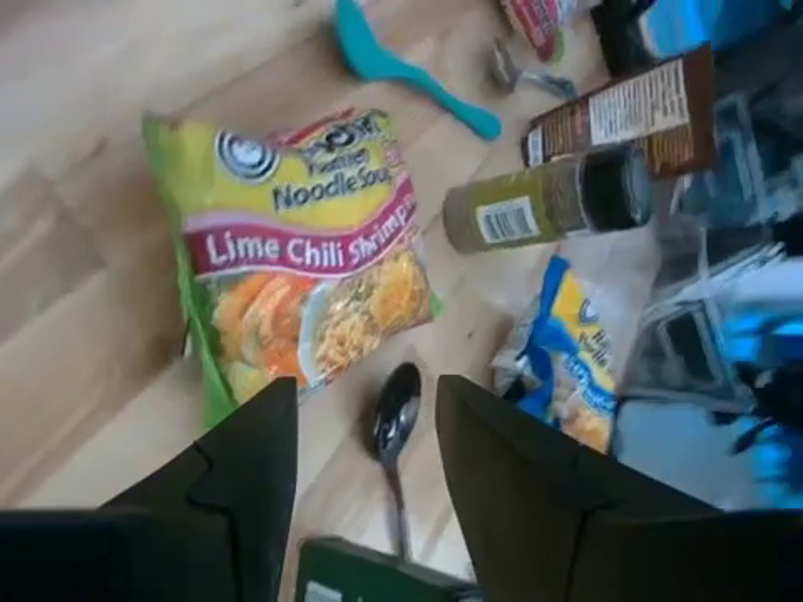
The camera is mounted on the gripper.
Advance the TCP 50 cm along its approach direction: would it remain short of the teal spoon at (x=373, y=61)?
no
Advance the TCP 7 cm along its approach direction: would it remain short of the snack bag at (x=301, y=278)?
yes
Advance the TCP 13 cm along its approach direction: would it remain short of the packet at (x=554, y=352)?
yes
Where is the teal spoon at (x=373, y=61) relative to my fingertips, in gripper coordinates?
right 1.5 cm; up 8.1 cm; forward 22.5 cm
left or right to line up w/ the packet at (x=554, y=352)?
right
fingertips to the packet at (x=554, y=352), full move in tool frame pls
right 13.2 cm; down 8.7 cm; forward 21.3 cm
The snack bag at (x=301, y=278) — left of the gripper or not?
yes
